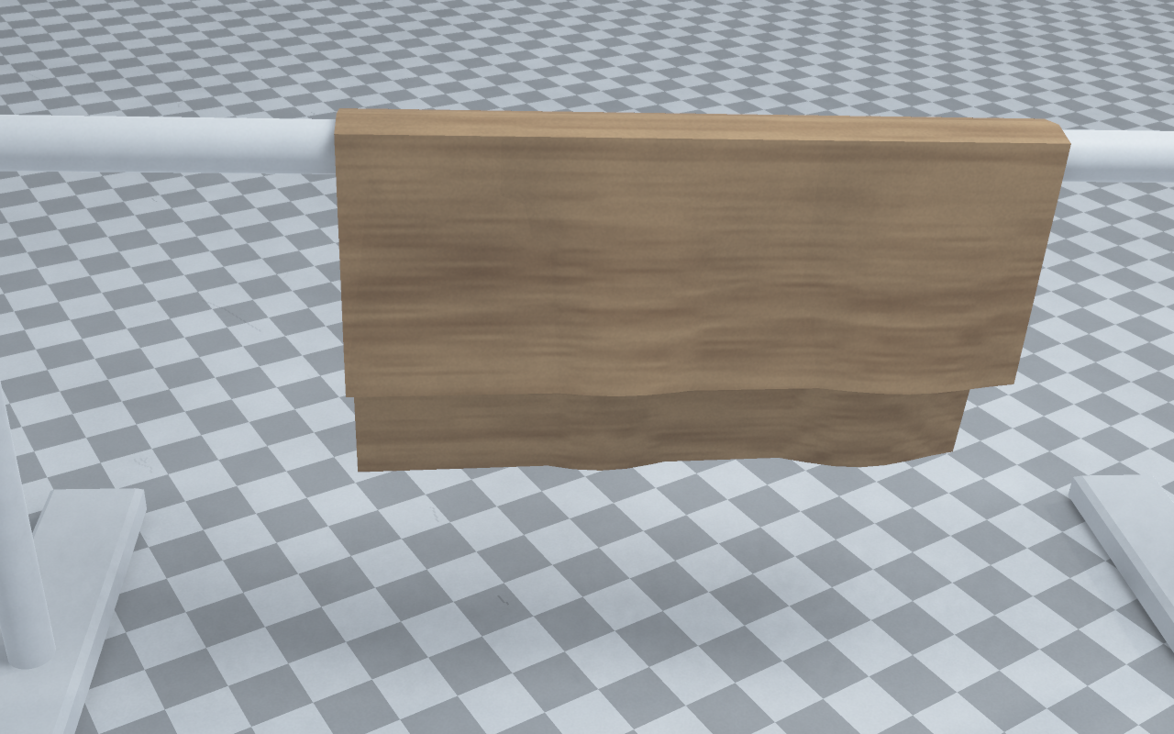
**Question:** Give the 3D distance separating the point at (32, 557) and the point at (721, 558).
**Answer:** 21.2 centimetres

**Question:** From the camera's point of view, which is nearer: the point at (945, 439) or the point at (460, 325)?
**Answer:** the point at (460, 325)

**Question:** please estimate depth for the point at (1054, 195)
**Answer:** 31.7 centimetres

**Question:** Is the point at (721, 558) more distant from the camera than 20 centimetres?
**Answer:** yes

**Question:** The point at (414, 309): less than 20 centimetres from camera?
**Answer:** no

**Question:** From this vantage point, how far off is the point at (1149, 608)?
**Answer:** 42.3 centimetres

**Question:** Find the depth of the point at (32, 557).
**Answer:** 35.3 centimetres

